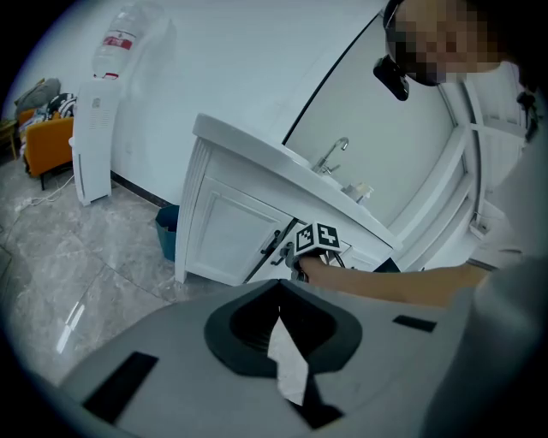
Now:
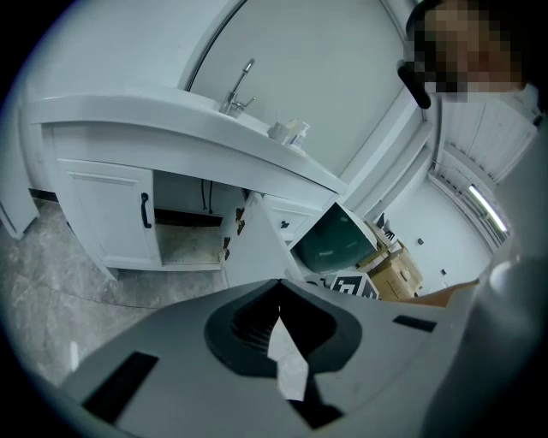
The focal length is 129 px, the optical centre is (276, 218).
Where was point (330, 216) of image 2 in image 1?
[384, 268]
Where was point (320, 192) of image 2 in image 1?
[381, 246]
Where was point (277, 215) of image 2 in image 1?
[349, 261]
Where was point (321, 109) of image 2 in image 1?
[380, 171]
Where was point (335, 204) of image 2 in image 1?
[390, 258]
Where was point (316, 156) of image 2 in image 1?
[370, 210]
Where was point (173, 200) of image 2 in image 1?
hidden
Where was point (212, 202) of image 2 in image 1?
hidden
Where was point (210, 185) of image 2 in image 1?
hidden
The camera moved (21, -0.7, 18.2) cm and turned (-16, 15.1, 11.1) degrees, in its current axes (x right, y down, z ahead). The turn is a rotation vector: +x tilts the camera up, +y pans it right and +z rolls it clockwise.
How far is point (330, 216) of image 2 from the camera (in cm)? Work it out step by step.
In image 1: (384, 268)
Lens distortion: too large to triangulate
Depth by eye: about 76.8 cm
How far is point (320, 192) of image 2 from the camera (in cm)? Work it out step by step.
In image 1: (381, 246)
Lens distortion: too large to triangulate
Depth by eye: about 46.5 cm
